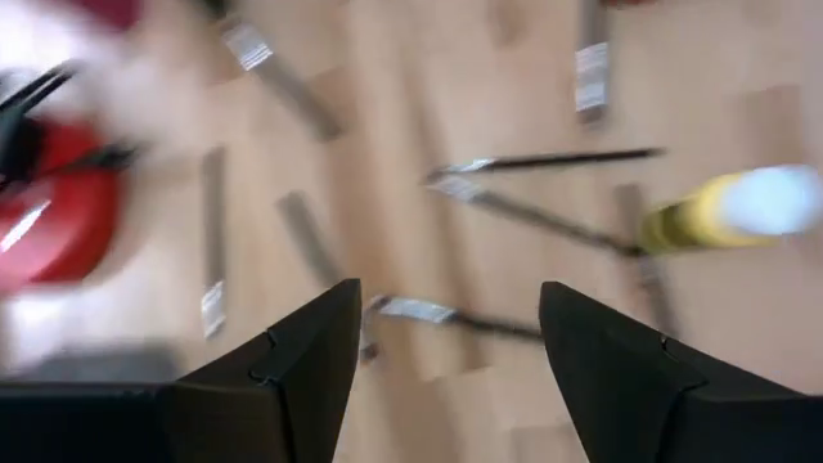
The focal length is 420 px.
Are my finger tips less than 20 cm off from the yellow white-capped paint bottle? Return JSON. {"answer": true}
